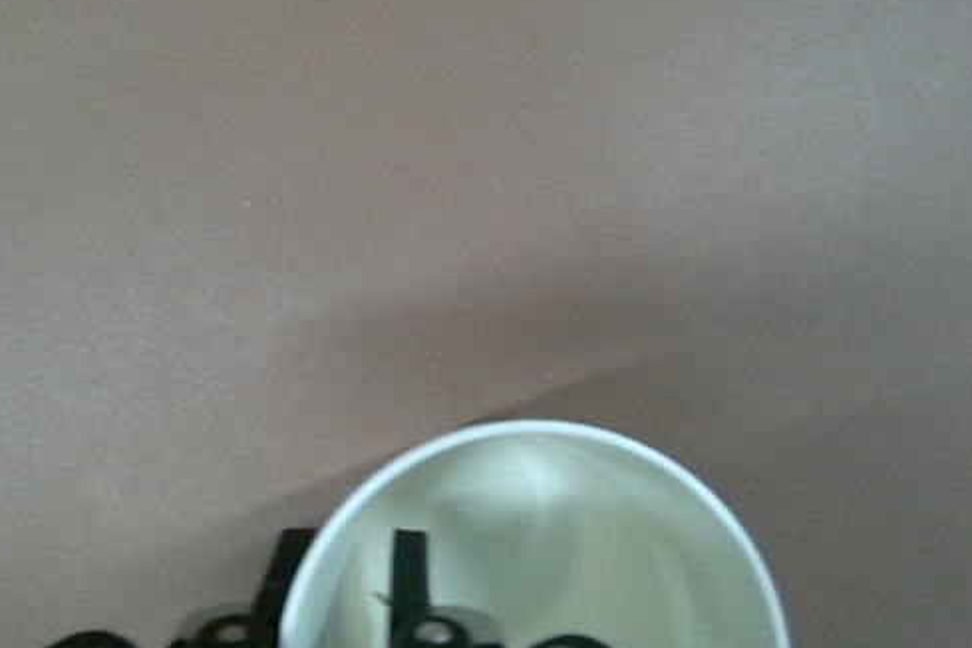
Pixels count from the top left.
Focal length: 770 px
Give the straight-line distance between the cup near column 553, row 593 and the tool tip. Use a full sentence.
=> The gap between the jaw tips and the cup near column 553, row 593 is about 4.9 cm.
